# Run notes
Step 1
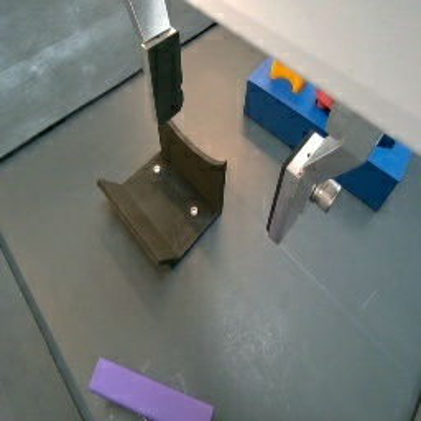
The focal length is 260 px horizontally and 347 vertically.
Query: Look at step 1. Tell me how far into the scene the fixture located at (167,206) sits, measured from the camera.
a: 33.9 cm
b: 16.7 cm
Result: a
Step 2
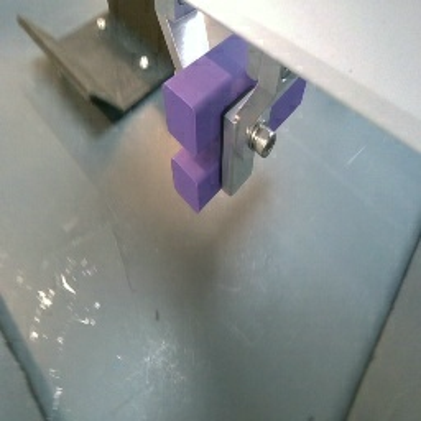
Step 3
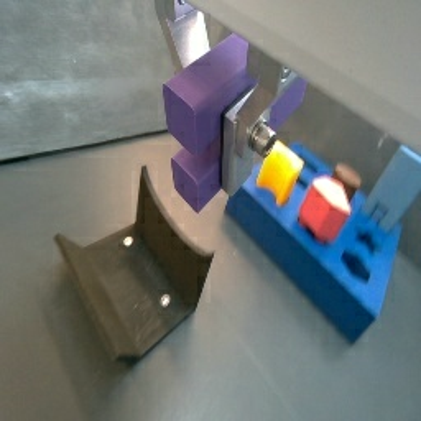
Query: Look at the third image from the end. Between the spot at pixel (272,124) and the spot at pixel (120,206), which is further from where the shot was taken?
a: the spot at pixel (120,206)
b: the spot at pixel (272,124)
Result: b
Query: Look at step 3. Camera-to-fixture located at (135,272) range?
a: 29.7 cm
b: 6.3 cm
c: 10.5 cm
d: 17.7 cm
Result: a
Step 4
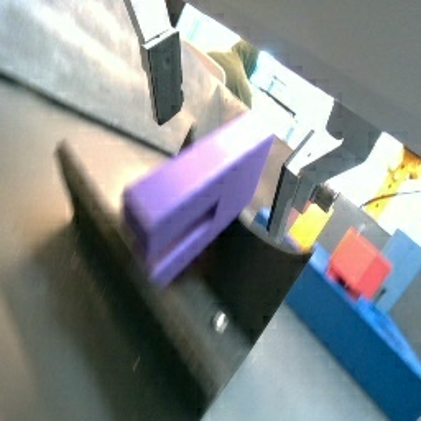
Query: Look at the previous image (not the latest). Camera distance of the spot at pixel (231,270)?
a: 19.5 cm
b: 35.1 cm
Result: b
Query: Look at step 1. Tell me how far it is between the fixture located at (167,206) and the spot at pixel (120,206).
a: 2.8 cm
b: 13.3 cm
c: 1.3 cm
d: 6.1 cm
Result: d
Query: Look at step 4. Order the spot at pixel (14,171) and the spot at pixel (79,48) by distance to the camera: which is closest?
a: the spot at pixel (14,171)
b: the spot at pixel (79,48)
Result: a
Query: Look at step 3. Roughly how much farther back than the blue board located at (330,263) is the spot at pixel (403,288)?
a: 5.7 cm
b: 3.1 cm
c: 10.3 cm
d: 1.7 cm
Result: c
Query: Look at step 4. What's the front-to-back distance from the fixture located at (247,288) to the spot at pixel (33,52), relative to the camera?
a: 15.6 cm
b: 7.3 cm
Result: b
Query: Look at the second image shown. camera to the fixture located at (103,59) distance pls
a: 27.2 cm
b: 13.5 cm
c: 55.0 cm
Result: a
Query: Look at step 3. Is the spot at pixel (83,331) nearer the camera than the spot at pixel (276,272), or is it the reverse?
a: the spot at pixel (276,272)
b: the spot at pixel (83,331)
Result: b
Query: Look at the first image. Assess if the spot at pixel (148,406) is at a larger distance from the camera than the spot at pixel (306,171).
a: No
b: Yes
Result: b
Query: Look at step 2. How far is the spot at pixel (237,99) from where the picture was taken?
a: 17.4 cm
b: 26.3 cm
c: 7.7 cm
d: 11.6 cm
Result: d
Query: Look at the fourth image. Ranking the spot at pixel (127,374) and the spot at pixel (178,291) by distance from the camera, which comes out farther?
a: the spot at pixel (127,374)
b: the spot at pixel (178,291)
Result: b
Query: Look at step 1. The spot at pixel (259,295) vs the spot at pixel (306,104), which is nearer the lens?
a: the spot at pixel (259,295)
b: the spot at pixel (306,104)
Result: a
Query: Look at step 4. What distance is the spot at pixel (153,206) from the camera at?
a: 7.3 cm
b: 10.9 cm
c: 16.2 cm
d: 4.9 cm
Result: b
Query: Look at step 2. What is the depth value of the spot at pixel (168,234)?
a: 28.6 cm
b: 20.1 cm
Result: b
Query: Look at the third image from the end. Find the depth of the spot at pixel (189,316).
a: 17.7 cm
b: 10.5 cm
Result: a
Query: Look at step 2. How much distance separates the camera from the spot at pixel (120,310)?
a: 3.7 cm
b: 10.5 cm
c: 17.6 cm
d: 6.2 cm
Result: c
